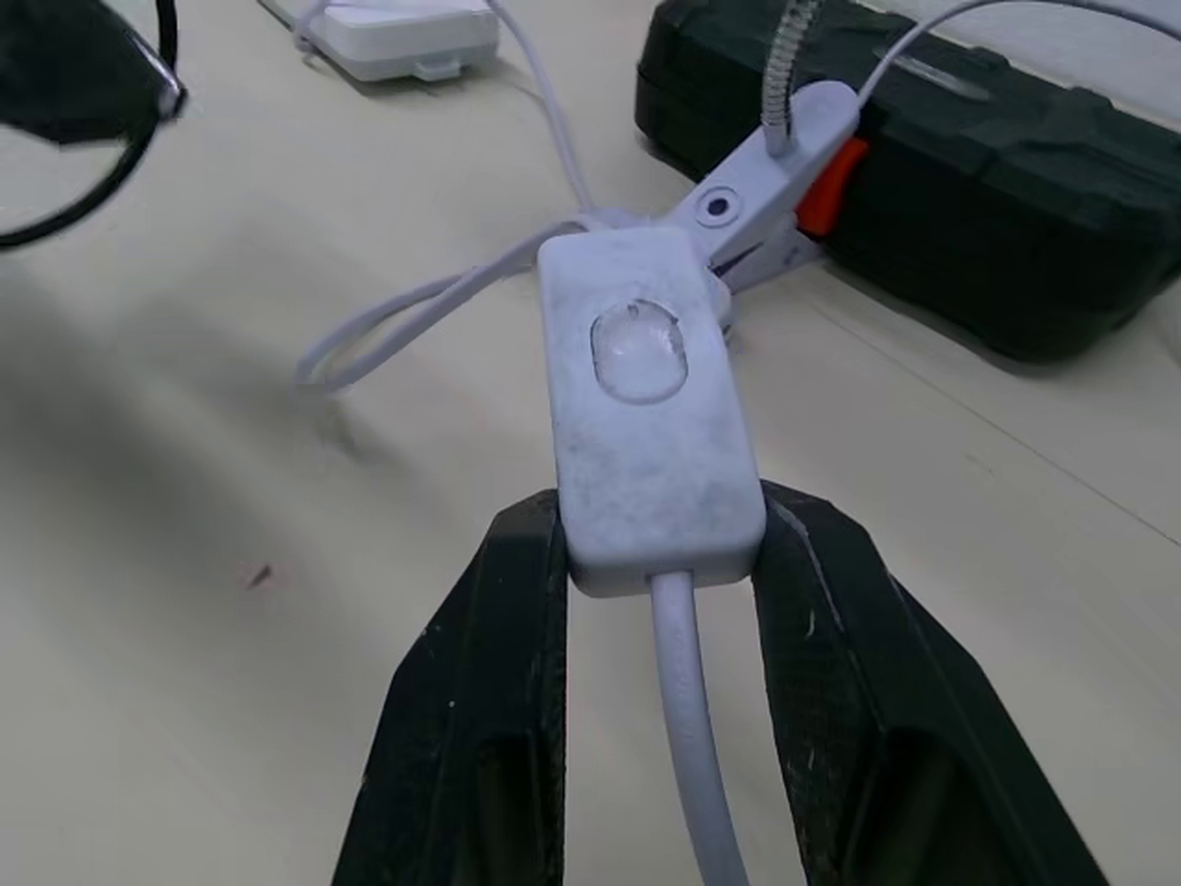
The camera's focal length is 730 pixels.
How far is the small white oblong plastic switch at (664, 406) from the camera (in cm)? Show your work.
True span: about 2.4 cm
Edge pixels: (553, 420), (738, 398)
Span in the image = sqrt((738 - 553)^2 + (420 - 398)^2) = 186 px
Depth = focal length * true span / span in the image = 730 * 2.4 / 186 = 9.4 cm
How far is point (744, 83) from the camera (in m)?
0.309
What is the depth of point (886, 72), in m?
0.287
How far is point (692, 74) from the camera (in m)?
0.328
